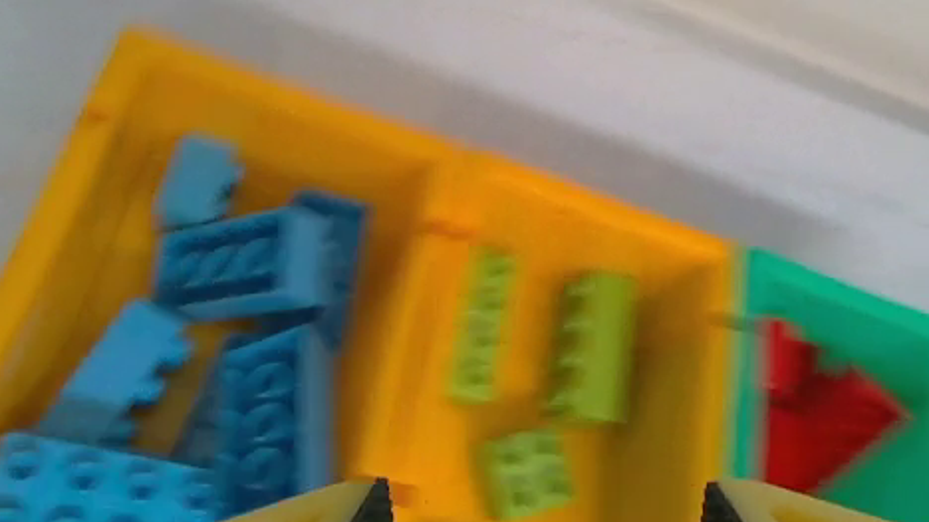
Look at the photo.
In pixel coordinates with the origin at the top-left and y increasing downward, which has the larger y value: the lime green lego near (600, 300) or the studs-up blue brick near (58, 499)? the studs-up blue brick
Sweeping a sheet leftward across the whole view, which ends up covered last: the studs-up blue brick near (58, 499) or the lime green lego near (600, 300)? the studs-up blue brick
If the photo is flipped horizontally, on which side of the lime green lego near (600, 300) would the studs-up blue brick near (58, 499) appear: right or left? right
